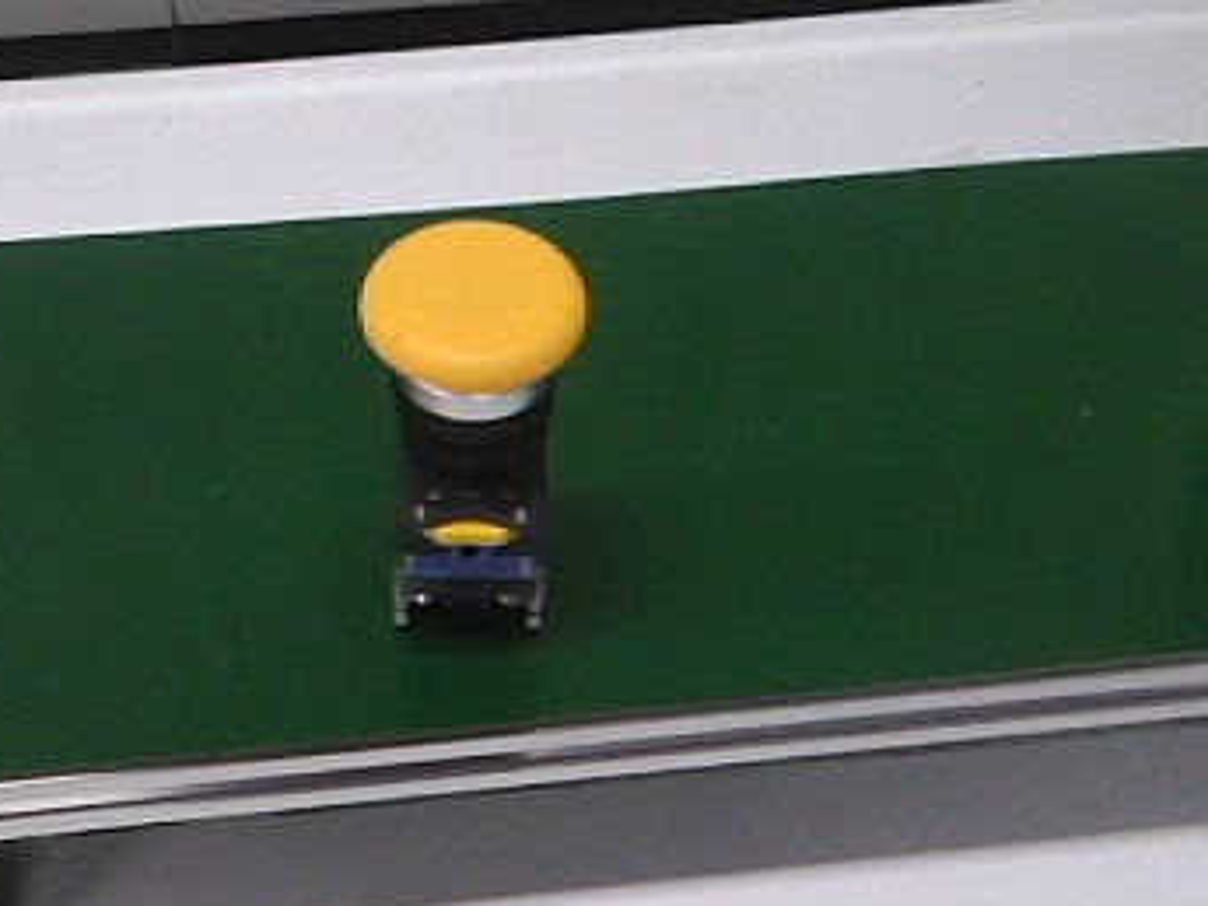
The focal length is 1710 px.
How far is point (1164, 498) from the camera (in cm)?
36.1
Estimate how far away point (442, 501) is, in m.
0.320
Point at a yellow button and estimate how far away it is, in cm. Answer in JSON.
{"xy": [470, 306], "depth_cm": 29.7}
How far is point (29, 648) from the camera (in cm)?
33.6
